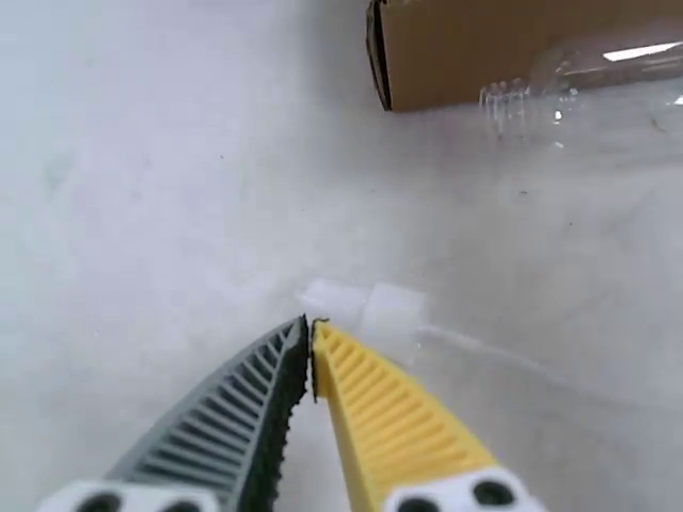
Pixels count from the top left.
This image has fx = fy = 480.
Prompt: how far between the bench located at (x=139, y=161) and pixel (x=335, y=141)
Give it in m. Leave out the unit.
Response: 0.088

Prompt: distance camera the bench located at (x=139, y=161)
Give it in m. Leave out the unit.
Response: 0.214

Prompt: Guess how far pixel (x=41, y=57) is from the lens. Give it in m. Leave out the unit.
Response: 0.260

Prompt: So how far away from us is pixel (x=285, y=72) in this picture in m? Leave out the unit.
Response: 0.223

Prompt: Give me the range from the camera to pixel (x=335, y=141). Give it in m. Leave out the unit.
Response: 0.200

